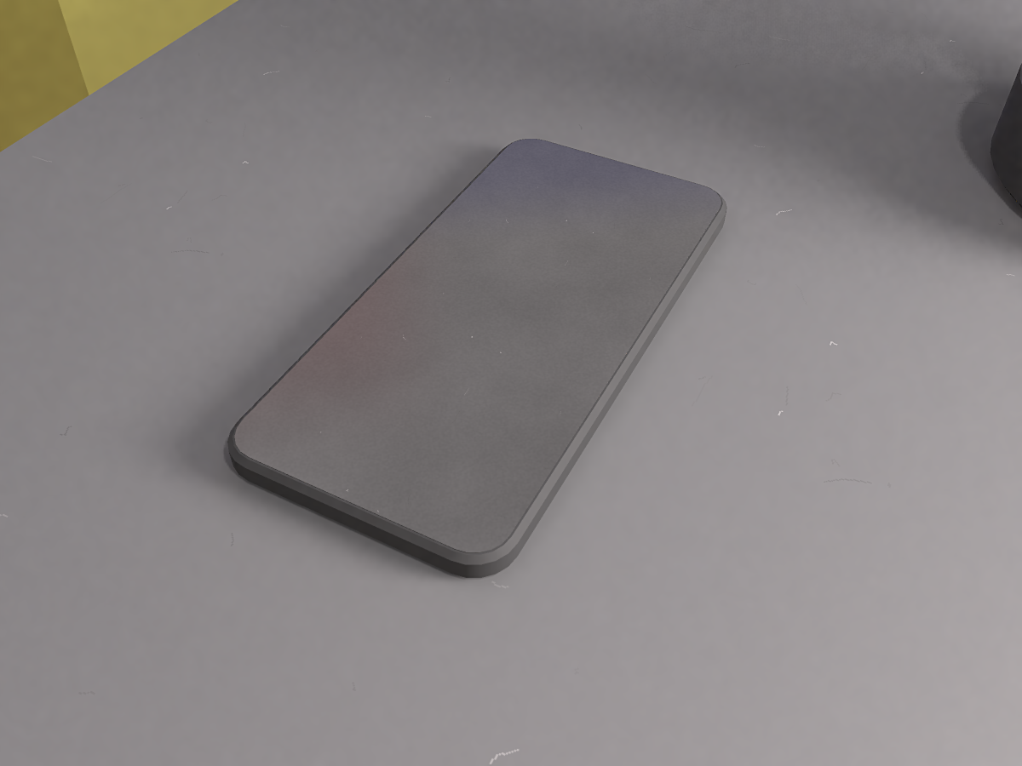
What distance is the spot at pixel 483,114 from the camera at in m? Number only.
0.356
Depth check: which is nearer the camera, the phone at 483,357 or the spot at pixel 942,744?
spot at pixel 942,744
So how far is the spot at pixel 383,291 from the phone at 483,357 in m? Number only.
0.038
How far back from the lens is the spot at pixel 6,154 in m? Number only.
0.336
